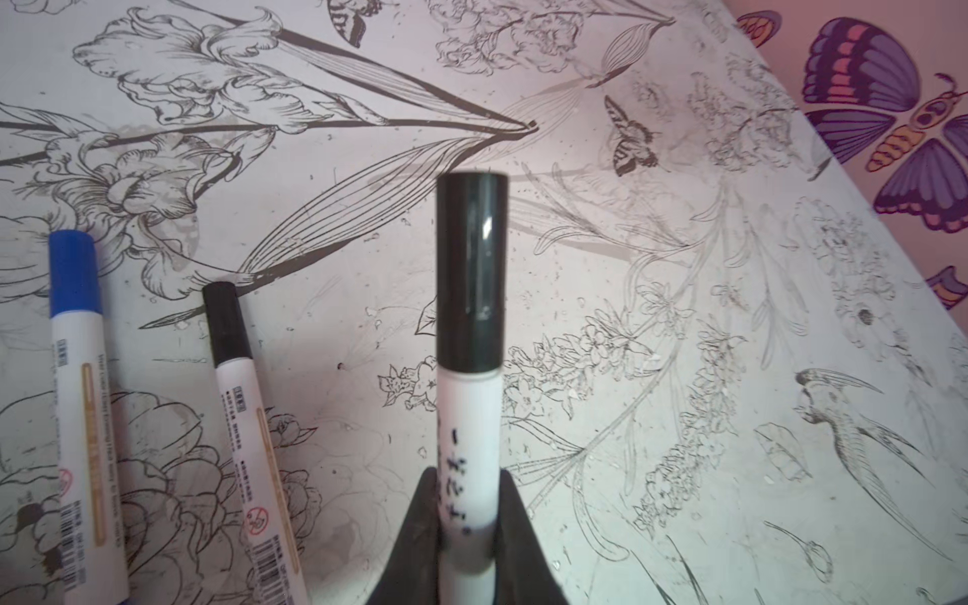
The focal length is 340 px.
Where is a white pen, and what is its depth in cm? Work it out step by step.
Location: (462, 490)
Edges: (437, 388), (502, 389)
Size in pixels = sqrt((502 - 437)^2 + (389 - 388)^2) = 65 px
Actual size ≈ 1.2 cm
Depth = focal length * actual size / size in pixels = 340 * 1.2 / 65 = 6.3 cm
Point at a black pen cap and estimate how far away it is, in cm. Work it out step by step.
Location: (227, 324)
Edges: (214, 282), (233, 359)
Size in pixels = sqrt((233 - 214)^2 + (359 - 282)^2) = 79 px
Actual size ≈ 3.4 cm
Depth = focal length * actual size / size in pixels = 340 * 3.4 / 79 = 14.6 cm
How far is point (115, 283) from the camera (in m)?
0.148
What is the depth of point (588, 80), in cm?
32.1
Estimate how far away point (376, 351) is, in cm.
17.2
